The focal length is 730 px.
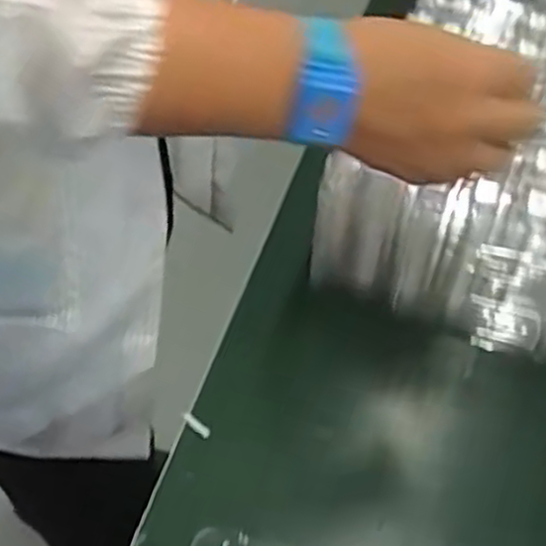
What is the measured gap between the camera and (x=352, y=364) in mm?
616

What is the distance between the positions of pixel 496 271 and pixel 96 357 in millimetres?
305

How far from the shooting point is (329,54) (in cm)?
34.9

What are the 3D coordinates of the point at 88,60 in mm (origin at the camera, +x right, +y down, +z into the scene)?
(-74, -85, 309)

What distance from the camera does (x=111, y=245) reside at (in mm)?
512

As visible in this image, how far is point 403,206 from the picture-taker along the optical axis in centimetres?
51.3

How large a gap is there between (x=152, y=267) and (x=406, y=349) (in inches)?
8.37

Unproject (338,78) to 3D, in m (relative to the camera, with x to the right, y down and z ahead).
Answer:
(0.031, -0.090, 0.348)

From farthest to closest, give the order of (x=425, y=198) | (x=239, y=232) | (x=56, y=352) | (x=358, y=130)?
1. (x=239, y=232)
2. (x=56, y=352)
3. (x=425, y=198)
4. (x=358, y=130)

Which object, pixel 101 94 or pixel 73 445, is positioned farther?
pixel 73 445

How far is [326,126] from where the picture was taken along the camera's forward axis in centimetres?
35.9

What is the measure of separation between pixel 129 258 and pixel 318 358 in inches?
7.51

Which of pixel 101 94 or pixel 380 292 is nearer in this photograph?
pixel 101 94

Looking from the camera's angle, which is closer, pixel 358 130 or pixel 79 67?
pixel 79 67

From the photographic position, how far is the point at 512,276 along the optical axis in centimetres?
51.2

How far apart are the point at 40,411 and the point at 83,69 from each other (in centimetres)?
37.9

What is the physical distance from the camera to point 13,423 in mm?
623

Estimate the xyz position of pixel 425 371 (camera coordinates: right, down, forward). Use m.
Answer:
(0.124, 0.080, 0.588)

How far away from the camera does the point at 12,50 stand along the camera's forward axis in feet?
0.99

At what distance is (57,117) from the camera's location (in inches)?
12.83

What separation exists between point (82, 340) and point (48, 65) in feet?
0.94

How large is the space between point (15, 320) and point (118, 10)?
28.5cm

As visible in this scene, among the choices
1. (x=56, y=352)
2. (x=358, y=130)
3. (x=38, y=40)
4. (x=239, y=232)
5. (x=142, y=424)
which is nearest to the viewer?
(x=38, y=40)
